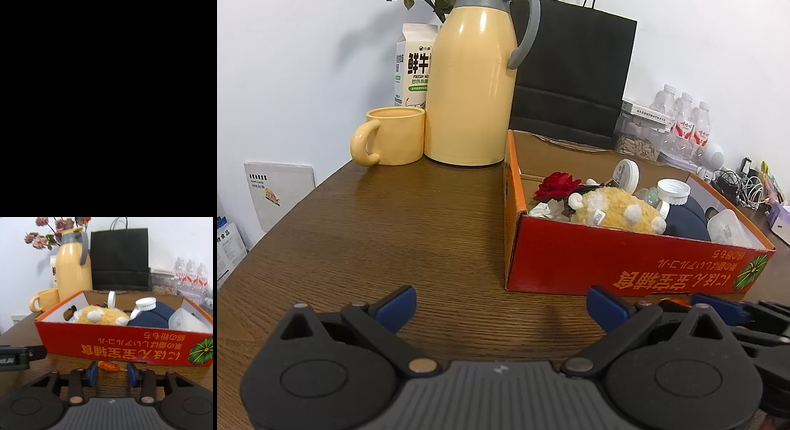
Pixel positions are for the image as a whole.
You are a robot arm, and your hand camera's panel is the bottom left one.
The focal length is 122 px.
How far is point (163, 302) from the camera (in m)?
0.34
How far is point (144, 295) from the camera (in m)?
0.34
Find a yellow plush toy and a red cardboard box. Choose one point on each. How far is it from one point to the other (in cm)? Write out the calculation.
Yellow plush toy: at (99, 315), depth ≈ 19.5 cm
Red cardboard box: at (128, 346), depth ≈ 16.8 cm
Offset across the image ≈ 6.4 cm
Depth offset = 19.5 - 16.8 = 2.7 cm
Total distance = √(offset across the image² + depth offset²) = √(6.4² + 2.7²) = 6.9 cm
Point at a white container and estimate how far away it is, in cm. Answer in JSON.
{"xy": [184, 321], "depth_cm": 15.8}
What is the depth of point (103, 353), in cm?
18.5
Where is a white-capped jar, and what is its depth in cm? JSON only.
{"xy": [145, 303], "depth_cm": 21.3}
